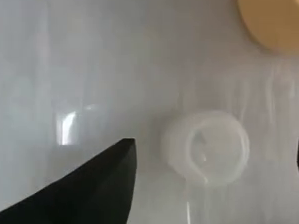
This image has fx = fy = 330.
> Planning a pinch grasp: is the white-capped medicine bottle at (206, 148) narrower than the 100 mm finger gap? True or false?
True.
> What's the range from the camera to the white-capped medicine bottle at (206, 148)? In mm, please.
188 mm.
